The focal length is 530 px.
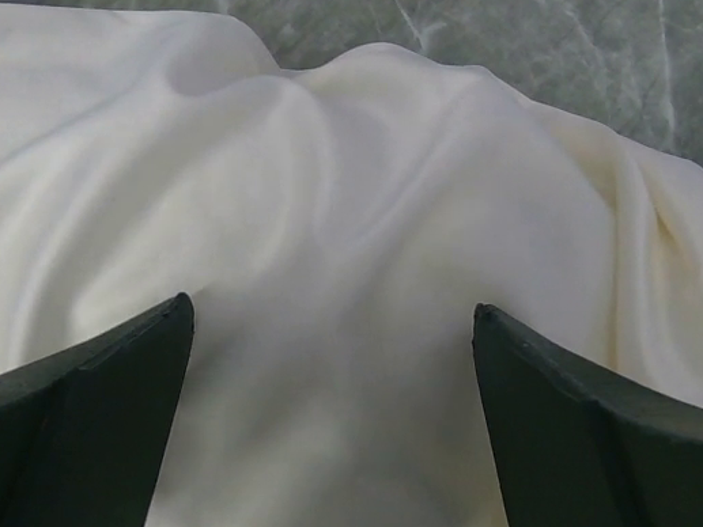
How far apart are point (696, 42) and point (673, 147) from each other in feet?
0.26

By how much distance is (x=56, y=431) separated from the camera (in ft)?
0.28

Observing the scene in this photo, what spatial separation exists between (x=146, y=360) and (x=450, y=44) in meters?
0.32

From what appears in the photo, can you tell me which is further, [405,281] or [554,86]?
[554,86]

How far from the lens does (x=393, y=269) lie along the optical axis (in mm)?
162

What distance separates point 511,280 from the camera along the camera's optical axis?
161 mm

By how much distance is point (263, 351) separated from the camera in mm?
157

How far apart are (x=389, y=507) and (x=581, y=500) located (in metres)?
0.09

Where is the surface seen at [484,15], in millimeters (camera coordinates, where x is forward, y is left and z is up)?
(367, -94, 175)

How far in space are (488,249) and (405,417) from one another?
0.06m

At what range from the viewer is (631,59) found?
361mm

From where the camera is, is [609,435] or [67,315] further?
[67,315]

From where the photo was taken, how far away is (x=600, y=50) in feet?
1.19

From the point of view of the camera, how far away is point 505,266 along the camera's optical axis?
0.16 m

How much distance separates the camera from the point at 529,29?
1.199 ft

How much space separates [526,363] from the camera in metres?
0.10

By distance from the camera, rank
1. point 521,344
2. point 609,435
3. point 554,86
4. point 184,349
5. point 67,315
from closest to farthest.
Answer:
point 609,435
point 521,344
point 184,349
point 67,315
point 554,86

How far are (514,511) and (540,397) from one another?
32 millimetres

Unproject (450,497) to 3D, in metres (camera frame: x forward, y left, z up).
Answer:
(0.156, -0.029, -0.068)

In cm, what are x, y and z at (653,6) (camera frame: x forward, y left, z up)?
(36.5, -21.2, 18.1)

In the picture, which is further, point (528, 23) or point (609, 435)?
point (528, 23)

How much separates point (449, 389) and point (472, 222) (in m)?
0.05

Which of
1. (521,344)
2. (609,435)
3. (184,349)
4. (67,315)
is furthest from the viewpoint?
(67,315)
